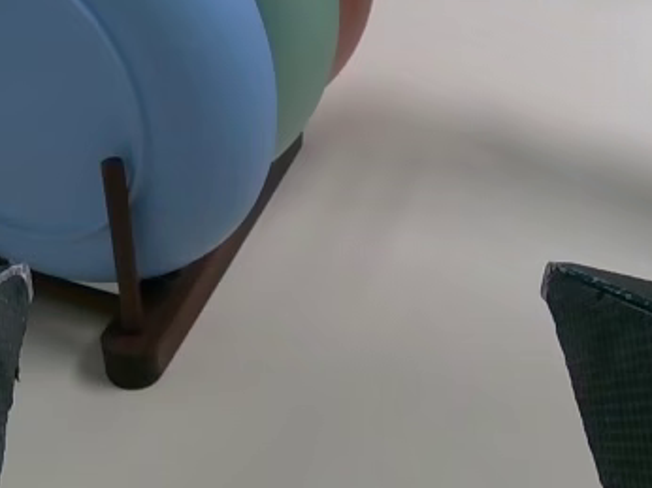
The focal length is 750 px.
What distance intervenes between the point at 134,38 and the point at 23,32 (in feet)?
0.130

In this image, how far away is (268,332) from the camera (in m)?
0.315

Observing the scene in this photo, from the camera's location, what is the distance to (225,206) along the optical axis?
268 mm

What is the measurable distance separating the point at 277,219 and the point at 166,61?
0.167m

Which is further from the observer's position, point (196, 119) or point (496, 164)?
point (496, 164)

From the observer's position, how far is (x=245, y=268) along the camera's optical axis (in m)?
0.349

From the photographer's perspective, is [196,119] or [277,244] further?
[277,244]

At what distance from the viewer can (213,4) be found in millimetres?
221

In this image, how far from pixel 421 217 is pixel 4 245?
204 mm

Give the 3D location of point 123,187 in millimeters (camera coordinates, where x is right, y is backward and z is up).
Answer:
(-70, -251, 20)

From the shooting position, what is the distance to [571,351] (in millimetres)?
97

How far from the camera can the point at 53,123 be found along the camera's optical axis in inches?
9.74

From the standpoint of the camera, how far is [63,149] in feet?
0.833

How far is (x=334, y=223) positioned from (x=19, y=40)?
0.634 ft

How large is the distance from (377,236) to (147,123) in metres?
0.164

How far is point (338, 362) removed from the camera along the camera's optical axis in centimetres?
30.3

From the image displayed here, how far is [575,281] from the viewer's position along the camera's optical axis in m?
0.093

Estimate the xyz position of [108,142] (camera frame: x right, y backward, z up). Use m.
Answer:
(-0.074, -0.247, 0.035)

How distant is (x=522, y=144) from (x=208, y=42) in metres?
0.277

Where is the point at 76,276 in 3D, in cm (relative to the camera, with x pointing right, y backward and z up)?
(-10.4, -30.0, -1.4)
